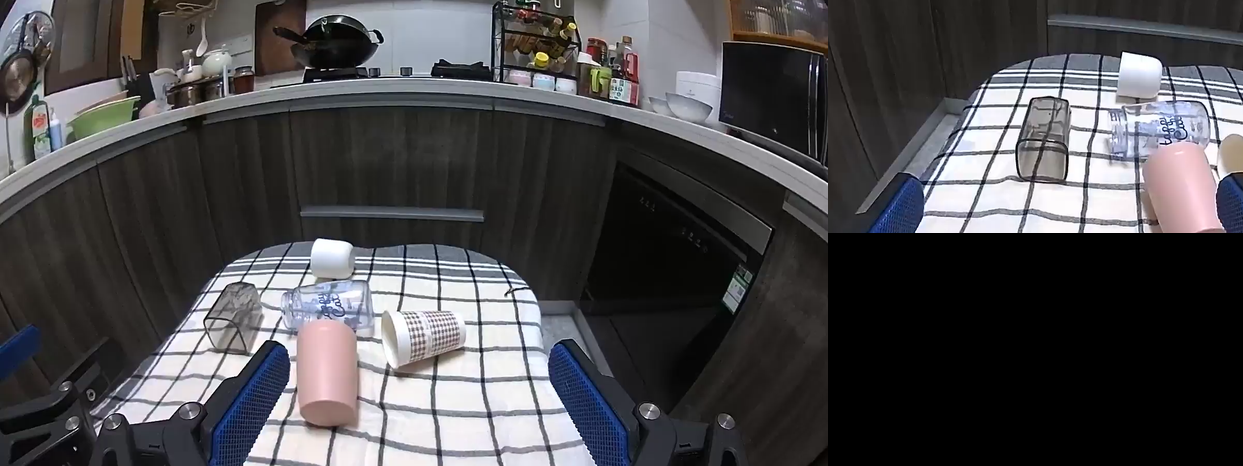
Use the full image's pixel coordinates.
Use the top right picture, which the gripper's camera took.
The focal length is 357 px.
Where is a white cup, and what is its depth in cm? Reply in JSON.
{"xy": [1139, 77], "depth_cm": 52.7}
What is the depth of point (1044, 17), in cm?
102.8
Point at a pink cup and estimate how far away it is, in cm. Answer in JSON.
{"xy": [1180, 207], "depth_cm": 30.6}
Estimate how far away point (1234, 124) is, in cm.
50.2
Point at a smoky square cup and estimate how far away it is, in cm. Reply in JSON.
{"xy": [1045, 138], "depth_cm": 38.3}
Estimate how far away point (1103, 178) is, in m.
0.415
